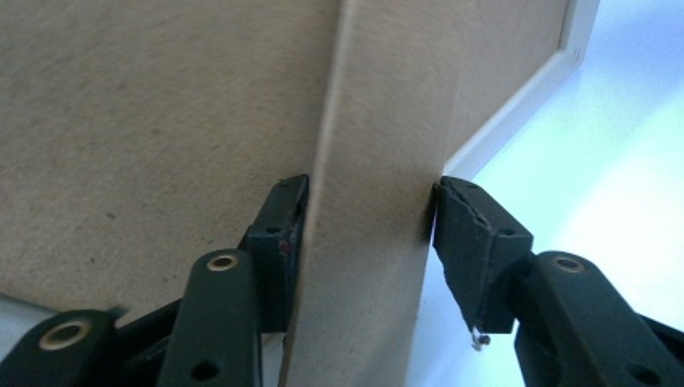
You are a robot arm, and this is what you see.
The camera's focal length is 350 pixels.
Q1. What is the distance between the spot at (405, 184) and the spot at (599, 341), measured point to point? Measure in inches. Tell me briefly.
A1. approx 2.2in

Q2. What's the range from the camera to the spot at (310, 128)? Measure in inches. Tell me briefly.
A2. Estimated at 4.5in.

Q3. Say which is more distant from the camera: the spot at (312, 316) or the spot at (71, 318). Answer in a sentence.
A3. That's the spot at (312, 316).

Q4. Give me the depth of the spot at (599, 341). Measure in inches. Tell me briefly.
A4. About 2.0in from the camera.

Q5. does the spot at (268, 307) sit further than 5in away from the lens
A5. No.

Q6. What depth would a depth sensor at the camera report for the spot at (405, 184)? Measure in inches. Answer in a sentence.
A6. The spot at (405, 184) sits about 3.8in away.

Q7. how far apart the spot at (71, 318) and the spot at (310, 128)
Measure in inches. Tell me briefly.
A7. Roughly 3.1in.

